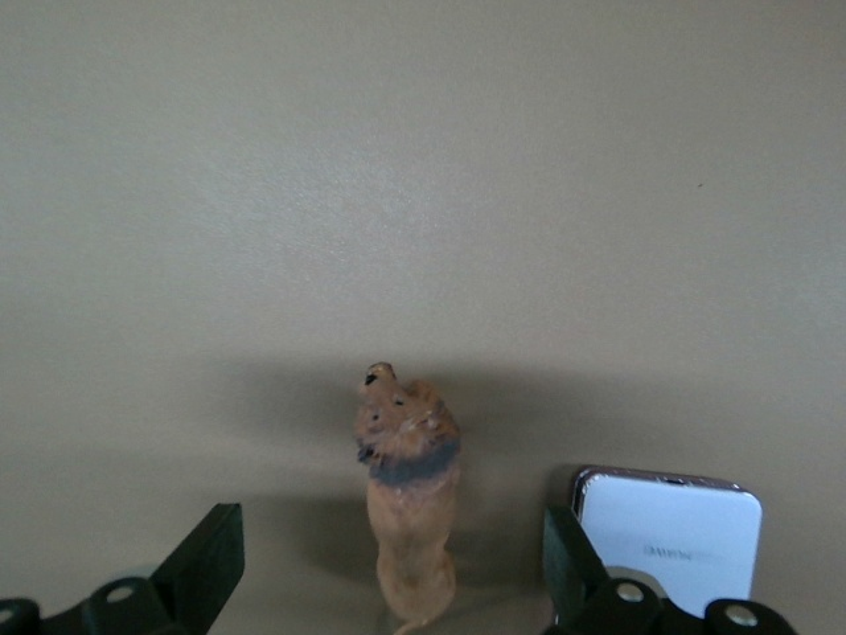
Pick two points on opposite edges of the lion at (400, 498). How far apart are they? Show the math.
True span ≈ 3.1 cm
Endpoints: (366, 498), (456, 498)
Span in pixels = 456 - 366 = 90 px
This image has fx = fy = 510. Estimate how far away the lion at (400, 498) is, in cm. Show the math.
Distance from the camera = focal length * true span / span in pixels = 510 * 3.1 / 90 = 17.6 cm
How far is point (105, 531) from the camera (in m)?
0.216
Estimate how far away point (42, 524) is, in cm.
21.5
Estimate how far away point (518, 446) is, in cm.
22.0
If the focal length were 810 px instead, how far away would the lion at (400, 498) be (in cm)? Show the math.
Distance from the camera = focal length * true span / span in pixels = 810 * 3.1 / 90 = 27.9 cm
